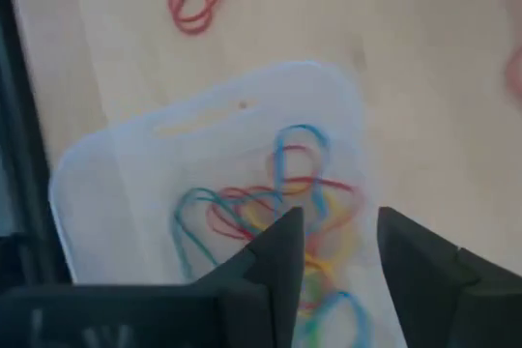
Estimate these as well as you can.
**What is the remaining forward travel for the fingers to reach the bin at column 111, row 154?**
Around 11.0 cm

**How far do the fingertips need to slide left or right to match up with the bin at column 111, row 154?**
Left by 14.4 cm

